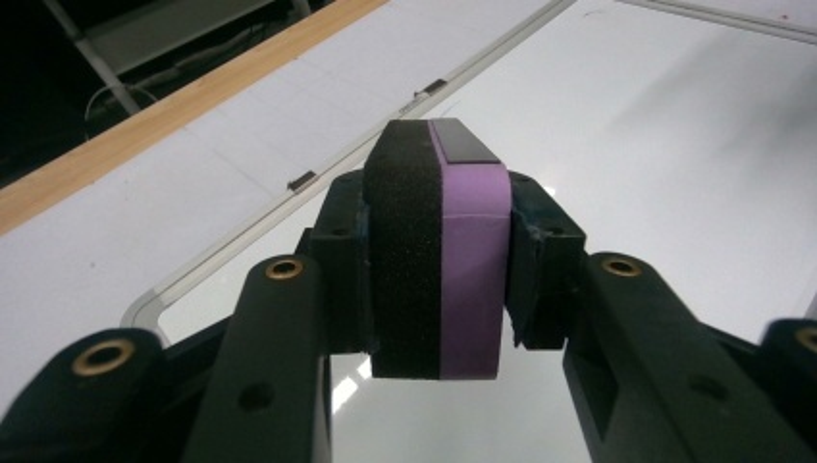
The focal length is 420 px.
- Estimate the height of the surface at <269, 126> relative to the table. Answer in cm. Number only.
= 0.0
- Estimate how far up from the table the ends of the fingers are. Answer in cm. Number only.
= 10.8
